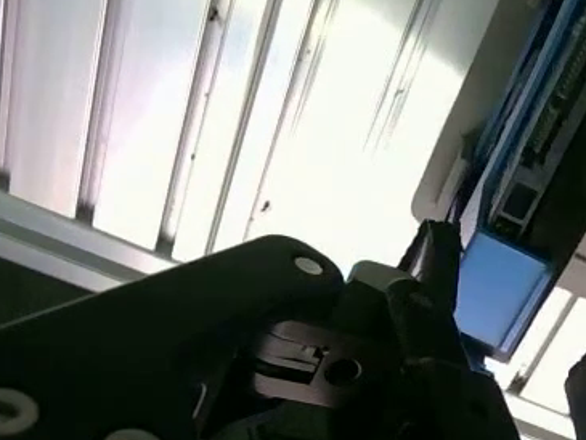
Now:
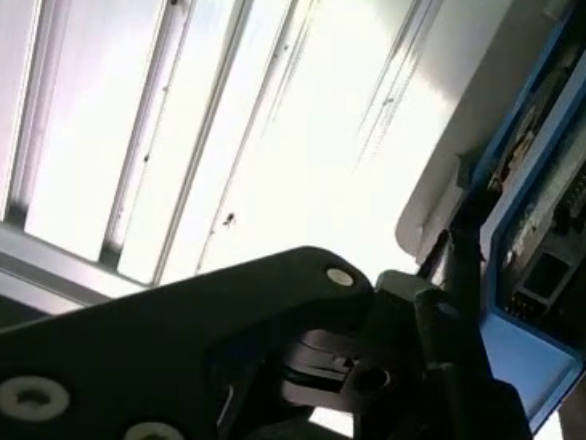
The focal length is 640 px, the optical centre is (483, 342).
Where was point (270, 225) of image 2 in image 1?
[301, 210]
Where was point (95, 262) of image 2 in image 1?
[152, 251]
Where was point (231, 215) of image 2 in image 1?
[267, 203]
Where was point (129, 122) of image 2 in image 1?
[177, 126]
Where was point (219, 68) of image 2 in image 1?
[252, 73]
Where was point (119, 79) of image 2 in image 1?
[168, 89]
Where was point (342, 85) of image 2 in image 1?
[358, 81]
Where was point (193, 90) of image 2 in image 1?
[231, 94]
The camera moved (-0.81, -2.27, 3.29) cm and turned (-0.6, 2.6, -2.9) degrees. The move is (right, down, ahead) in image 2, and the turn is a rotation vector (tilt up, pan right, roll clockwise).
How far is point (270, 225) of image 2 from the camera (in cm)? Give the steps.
In image 1: (301, 210)
Lens distortion: small
Without the rotation = (301, 210) rotated by (0.6, -2.6, 2.9) degrees = (276, 191)
Disparity in y = 191 − 225 = -34 px
Pixels from centre = 191 − 342 = -151 px
Depth = (focal length × move down − pixels from centre × move ahead) / disparity = (640 × (-2.27) − (-151) × 3.29) / (-34) = (-1452.8 − (-496.79)) / (-34) = -956.01 / (-34) = 28.1 cm
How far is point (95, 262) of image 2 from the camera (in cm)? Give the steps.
In image 1: (152, 251)
Lens distortion: small
Without the rotation = (152, 251) rotated by (0.6, -2.6, 2.9) degrees = (119, 224)
Disparity in y = 224 − 262 = -38 px
Pixels from centre = 224 − 342 = -118 px
Depth = (focal length × move down − pixels from centre × move ahead) / disparity = (640 × (-2.27) − (-118) × 3.29) / (-38) = (-1452.8 − (-388.22)) / (-38) = -1064.58 / (-38) = 28.0 cm
